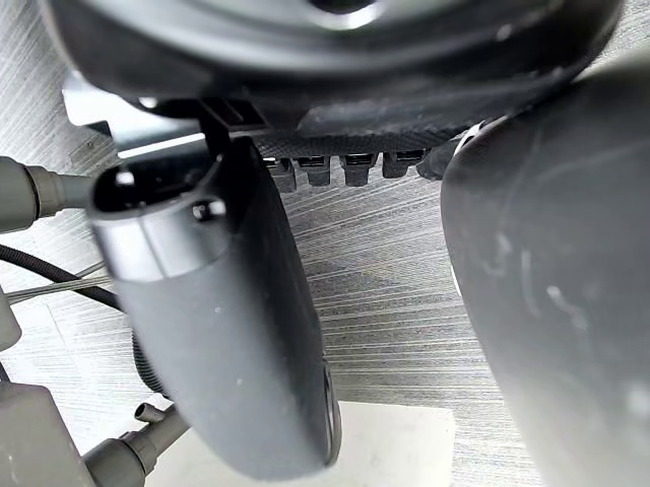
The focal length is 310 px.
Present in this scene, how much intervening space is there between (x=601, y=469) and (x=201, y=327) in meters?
0.084

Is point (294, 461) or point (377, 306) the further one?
point (377, 306)

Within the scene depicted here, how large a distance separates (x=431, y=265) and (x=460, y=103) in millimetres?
613

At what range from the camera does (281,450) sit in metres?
0.063

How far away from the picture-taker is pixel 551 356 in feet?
0.167

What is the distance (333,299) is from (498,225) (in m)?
0.704

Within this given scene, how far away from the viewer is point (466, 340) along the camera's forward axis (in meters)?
0.641

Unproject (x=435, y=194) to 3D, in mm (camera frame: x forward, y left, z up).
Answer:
(592, -203, 104)

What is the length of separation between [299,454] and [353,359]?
29.65 inches

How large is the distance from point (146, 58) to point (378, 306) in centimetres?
69.7

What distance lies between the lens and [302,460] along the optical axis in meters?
0.066

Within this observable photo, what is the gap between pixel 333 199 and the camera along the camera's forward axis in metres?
0.684

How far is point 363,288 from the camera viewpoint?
0.712 metres

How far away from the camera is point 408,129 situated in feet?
0.214

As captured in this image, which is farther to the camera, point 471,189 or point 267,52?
point 471,189

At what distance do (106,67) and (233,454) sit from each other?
0.070 meters

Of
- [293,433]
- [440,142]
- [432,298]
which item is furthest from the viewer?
[432,298]

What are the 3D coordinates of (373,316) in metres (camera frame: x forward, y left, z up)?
(0.720, -0.102, -0.159)

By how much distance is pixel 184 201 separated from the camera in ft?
0.138

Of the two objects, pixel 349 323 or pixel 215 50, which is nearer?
pixel 215 50

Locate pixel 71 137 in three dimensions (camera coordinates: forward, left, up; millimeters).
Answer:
(945, 793, 341)

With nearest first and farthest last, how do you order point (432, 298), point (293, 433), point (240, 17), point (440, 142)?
point (240, 17)
point (293, 433)
point (440, 142)
point (432, 298)

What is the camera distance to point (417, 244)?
0.631m
